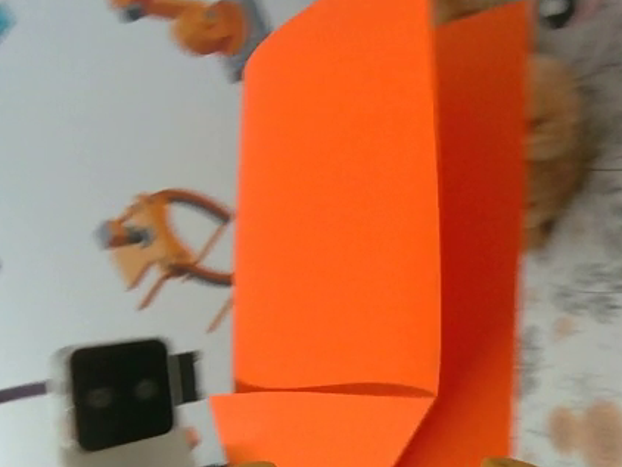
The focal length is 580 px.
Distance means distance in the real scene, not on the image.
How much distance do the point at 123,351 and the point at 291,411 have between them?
0.11 metres

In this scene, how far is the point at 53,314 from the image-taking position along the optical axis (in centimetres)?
69.2

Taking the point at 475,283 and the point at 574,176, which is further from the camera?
the point at 574,176

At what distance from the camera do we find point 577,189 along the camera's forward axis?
366mm

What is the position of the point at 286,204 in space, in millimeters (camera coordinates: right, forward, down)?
(-6, 162, -8)

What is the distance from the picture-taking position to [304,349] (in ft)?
0.50

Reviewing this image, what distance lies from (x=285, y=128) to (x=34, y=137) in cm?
61.8

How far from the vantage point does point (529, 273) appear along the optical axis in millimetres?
414

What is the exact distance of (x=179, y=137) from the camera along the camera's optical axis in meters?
0.72

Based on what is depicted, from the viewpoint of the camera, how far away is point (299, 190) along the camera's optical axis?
0.16m

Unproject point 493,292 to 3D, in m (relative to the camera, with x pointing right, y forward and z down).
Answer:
(0.040, 0.125, 0.013)

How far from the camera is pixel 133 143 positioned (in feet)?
2.35

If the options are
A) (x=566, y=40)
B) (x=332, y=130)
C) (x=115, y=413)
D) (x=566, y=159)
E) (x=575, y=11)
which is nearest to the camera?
(x=332, y=130)

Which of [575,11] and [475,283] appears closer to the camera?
[475,283]

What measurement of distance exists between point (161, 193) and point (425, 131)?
2.048 ft

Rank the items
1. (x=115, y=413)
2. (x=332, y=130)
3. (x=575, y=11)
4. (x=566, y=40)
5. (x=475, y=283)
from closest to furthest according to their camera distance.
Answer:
(x=475, y=283)
(x=332, y=130)
(x=115, y=413)
(x=575, y=11)
(x=566, y=40)

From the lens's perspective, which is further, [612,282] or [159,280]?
[159,280]

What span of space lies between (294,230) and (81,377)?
12.2 centimetres

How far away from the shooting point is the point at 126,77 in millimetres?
717

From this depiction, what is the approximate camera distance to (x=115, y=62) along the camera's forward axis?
0.72 meters

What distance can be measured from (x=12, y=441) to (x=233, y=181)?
387 millimetres

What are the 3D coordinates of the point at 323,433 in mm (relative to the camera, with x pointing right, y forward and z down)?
(3, 144, 51)
